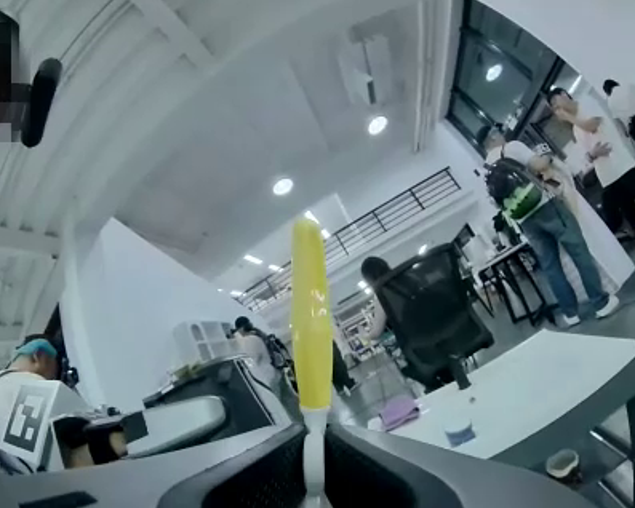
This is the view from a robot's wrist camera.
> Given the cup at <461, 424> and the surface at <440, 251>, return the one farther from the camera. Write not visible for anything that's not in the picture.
surface at <440, 251>
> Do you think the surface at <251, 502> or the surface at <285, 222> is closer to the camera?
surface at <251, 502>
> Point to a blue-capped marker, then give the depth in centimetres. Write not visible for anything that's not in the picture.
not visible
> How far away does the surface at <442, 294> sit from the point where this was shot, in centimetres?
113.5
